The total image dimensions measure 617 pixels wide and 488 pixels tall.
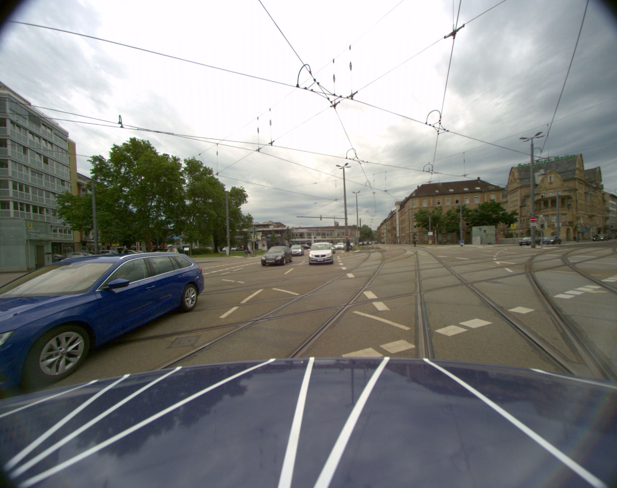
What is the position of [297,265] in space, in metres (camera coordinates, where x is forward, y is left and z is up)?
(17.33, 0.85, -1.65)

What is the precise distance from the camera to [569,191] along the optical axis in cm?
6195

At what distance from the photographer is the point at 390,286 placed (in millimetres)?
7944

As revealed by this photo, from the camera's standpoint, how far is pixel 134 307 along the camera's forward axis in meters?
3.78

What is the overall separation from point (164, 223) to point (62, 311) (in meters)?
47.0

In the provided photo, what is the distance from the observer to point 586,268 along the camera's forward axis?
9.65m

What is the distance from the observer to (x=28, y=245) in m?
18.6

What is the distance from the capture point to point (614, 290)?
618 cm

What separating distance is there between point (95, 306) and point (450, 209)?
70.5 meters

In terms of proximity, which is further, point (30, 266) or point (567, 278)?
point (30, 266)

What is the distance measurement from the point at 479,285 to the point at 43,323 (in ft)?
33.1

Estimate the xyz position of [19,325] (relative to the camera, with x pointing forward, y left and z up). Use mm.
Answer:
(2580, 3303, -936)

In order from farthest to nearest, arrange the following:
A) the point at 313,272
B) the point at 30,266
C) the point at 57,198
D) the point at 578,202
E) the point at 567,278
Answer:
the point at 578,202 > the point at 57,198 > the point at 30,266 > the point at 313,272 > the point at 567,278

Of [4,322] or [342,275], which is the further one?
[342,275]

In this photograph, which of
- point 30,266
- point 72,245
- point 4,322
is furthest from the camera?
point 72,245

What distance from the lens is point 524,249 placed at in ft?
72.9

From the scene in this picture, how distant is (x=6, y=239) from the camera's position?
18123 mm

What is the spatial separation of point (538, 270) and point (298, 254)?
22.2 meters

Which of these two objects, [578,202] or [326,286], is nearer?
[326,286]

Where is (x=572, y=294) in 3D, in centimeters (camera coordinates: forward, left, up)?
(586, -717, -136)

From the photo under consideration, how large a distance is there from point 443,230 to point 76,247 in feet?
295

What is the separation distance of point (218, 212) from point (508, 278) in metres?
46.0

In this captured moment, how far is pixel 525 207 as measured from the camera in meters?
72.6
